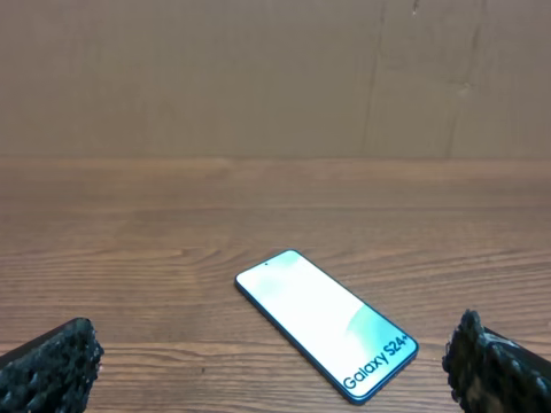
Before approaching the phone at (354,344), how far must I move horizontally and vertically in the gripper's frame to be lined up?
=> 0.057 m to the right and 0.149 m down
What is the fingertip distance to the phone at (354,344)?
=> around 0.213 m
